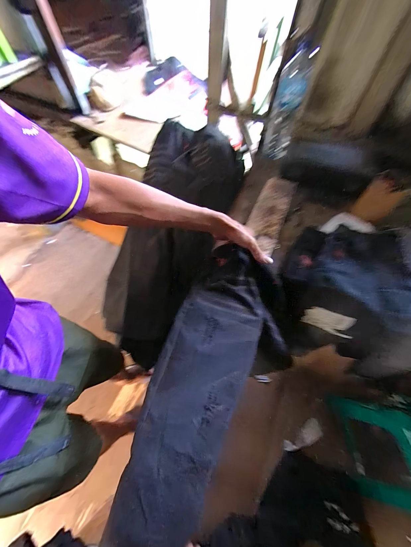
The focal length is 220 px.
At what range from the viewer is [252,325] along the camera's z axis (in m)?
0.489

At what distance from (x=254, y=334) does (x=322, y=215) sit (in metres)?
0.505

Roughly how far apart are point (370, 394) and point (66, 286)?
6.471ft

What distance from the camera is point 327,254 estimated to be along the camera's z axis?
597mm

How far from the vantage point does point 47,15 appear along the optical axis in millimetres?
1183

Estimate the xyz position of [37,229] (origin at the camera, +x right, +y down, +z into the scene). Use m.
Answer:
(-1.372, -0.360, 1.773)

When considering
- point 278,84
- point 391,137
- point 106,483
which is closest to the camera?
point 278,84

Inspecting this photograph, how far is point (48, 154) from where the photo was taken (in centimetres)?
24.7

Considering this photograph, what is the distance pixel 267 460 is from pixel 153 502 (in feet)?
3.377

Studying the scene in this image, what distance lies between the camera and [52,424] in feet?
1.552

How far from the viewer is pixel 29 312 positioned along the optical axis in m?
0.450

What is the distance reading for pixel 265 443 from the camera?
1135 millimetres

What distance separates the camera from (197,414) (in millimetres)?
404

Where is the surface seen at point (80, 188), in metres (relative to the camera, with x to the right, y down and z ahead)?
(-0.163, -0.111, 0.283)

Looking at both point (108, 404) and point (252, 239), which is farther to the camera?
point (108, 404)

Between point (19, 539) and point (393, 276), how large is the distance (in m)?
1.187

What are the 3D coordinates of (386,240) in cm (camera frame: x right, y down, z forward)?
(49.3, -9.1, 59.2)

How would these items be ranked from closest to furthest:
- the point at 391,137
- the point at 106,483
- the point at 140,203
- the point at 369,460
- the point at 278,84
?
the point at 140,203, the point at 278,84, the point at 391,137, the point at 369,460, the point at 106,483

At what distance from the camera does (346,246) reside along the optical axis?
0.600m

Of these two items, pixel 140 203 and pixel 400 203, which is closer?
pixel 140 203

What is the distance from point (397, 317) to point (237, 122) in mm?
1036

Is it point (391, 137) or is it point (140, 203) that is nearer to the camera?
point (140, 203)

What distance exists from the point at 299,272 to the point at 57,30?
1912 millimetres
